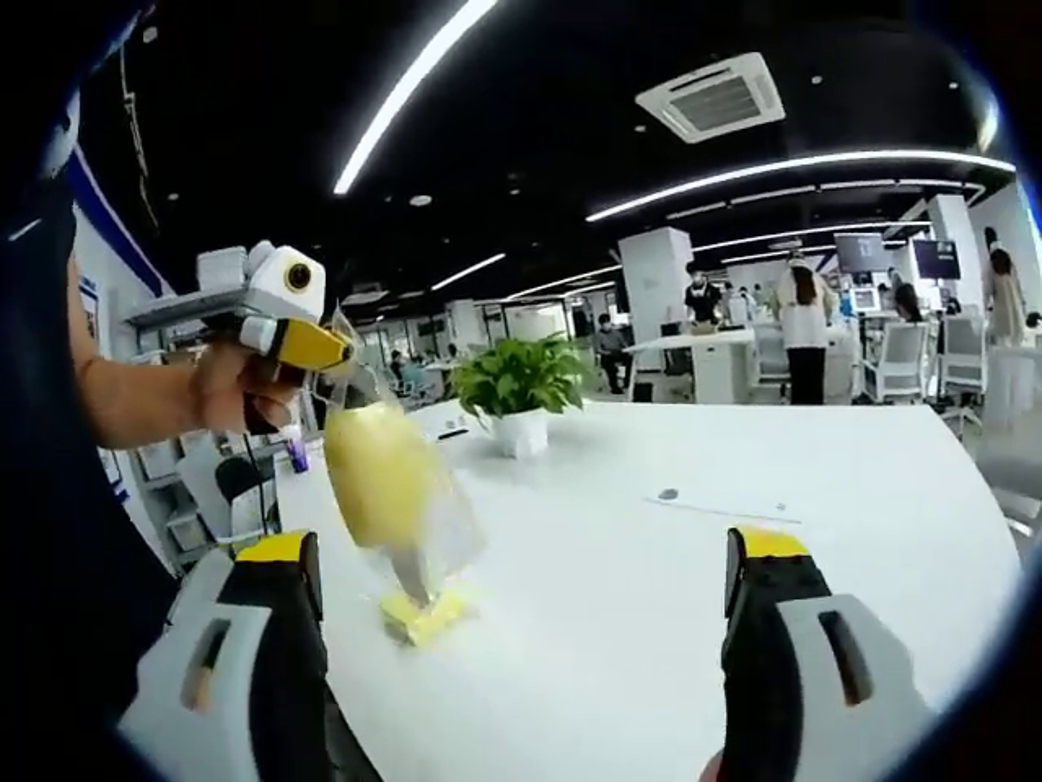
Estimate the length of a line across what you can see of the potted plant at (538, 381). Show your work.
True size ≈ 28.9 cm
Opposite edges: (489, 416), (577, 356)
Size in the image = sqrt((577 - 489)^2 + (416 - 356)^2) = 107 px
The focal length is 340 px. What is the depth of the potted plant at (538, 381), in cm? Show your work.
Depth = focal length * true size / size in the image = 340 * 28.9 / 107 = 91.8 cm
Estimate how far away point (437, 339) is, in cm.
592.4
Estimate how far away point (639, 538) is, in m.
0.475
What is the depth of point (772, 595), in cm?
5.3
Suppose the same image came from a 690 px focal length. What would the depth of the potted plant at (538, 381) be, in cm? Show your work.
Depth = focal length * true size / size in the image = 690 * 28.9 / 107 = 186.4 cm
